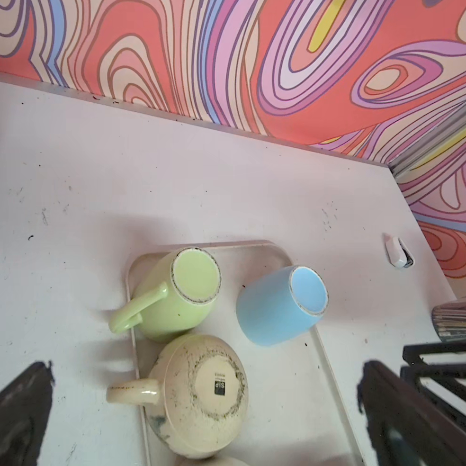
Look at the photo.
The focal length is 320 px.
Operator: If the blue mug near (283, 303) were in the middle of the frame, which direction, left or right, would the camera turn to put the beige mug near (191, 394) there instead?
Robot: left
Operator: In a horizontally flipped copy of this photo, is the beige mug near (191, 394) to the left or right of the blue mug near (283, 303)?
Robot: right
